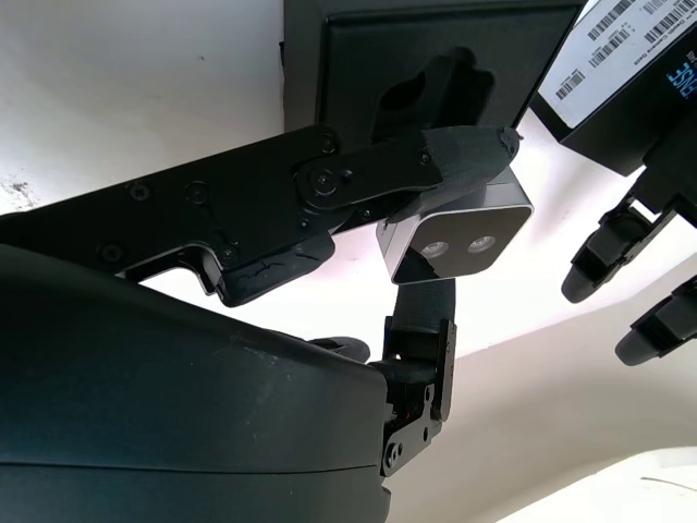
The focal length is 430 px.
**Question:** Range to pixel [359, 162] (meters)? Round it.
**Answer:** 0.09 meters

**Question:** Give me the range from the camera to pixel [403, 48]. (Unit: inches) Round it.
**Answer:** 5 inches

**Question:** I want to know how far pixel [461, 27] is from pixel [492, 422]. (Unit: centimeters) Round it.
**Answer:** 88 centimeters

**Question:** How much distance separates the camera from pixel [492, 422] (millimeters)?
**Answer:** 873 millimeters

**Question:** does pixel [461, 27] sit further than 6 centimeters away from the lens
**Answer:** yes

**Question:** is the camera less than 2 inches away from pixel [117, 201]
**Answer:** no

